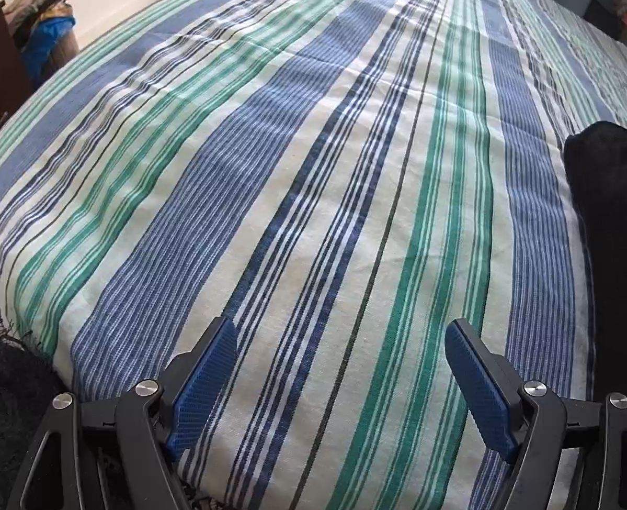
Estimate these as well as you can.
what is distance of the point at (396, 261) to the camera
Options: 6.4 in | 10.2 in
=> 6.4 in
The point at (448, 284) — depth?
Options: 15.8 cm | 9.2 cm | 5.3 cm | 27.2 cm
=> 15.8 cm
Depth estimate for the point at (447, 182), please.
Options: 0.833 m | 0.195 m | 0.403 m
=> 0.195 m
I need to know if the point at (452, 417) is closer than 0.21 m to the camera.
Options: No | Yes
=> Yes
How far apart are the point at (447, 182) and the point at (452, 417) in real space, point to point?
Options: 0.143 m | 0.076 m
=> 0.143 m
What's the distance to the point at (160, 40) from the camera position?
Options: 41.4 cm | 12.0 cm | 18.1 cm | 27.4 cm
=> 27.4 cm
